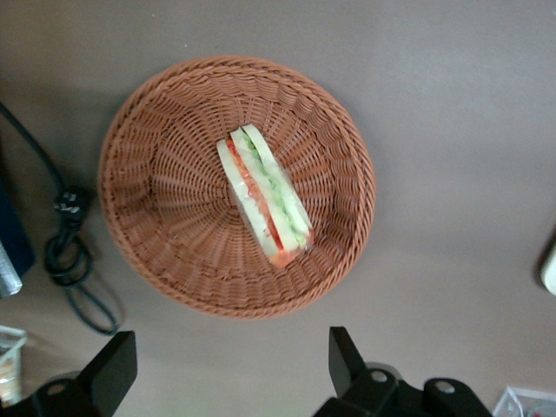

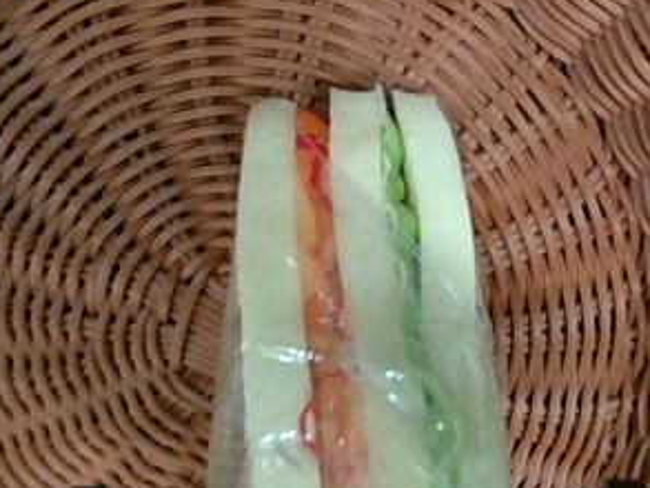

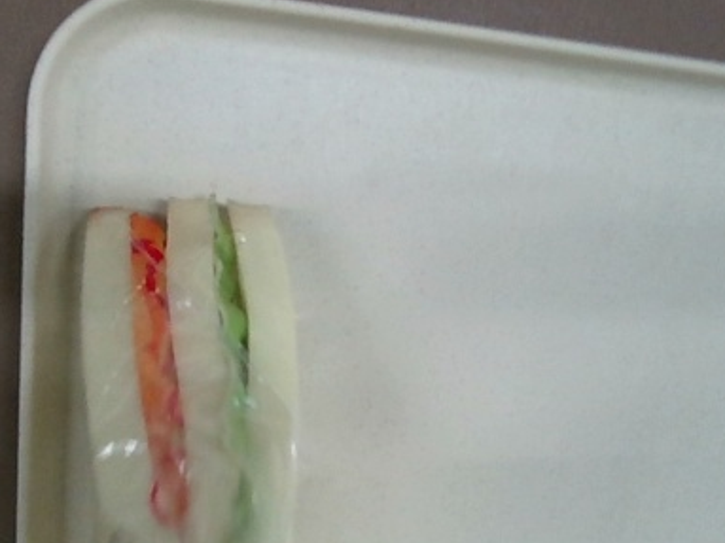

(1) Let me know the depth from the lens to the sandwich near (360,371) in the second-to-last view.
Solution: 6.4 inches
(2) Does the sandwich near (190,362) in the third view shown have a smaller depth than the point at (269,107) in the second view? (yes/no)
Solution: Yes
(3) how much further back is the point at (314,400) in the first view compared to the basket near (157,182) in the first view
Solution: 5.2 inches
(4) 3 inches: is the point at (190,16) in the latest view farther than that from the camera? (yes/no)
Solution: Yes
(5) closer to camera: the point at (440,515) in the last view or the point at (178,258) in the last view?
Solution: The point at (178,258) in the last view
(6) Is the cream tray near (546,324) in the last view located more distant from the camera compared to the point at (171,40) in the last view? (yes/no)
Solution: Yes
